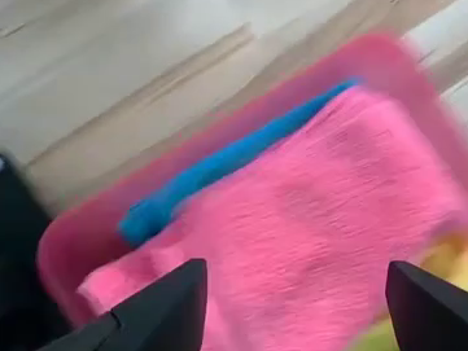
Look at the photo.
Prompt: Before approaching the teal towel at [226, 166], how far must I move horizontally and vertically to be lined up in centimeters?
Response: left by 3.0cm / up by 0.6cm

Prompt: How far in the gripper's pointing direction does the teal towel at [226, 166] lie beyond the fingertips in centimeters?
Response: 9.9cm

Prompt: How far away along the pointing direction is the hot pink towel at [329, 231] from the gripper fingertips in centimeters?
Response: 7.1cm

